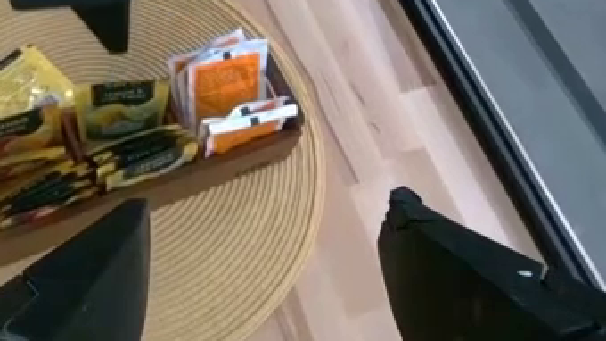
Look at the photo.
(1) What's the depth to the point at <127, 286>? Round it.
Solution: 9cm.
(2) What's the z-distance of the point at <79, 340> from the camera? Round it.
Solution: 7cm.
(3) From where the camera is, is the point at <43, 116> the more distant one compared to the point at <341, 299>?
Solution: No.
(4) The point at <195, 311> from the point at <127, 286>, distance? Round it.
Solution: 34cm.
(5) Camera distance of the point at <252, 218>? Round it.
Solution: 45cm.
